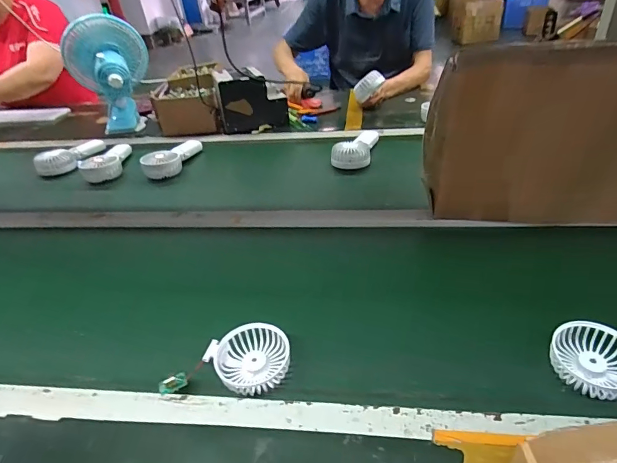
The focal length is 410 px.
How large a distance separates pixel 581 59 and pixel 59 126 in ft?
5.082

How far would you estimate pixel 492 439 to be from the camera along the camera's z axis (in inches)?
15.43

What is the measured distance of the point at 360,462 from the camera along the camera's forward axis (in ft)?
1.282

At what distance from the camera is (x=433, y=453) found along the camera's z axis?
39.2 centimetres

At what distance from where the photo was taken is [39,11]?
4.691ft

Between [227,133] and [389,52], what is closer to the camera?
[227,133]

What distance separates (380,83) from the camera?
108.1 centimetres

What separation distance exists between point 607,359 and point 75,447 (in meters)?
0.592

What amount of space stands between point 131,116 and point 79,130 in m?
0.364

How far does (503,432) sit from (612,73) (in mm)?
433

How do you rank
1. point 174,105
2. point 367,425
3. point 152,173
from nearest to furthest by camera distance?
point 367,425, point 152,173, point 174,105

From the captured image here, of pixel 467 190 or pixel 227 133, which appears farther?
pixel 227 133

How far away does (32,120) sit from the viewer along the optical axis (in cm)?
143.2

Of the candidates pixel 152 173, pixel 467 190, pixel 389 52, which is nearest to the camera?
pixel 467 190

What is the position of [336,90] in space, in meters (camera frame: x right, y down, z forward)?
(0.107, -0.523, 1.510)

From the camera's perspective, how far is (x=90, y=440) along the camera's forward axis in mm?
441

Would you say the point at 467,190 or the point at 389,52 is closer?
the point at 467,190

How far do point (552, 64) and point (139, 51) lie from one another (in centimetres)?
111.6

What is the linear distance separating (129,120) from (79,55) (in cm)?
20.3

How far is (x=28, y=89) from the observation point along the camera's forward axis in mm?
1409

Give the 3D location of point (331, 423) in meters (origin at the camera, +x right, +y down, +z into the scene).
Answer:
(0.025, 0.202, 0.431)

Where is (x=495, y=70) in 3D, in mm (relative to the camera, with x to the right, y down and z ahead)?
(227, -195, 487)

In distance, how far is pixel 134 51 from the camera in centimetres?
118.2
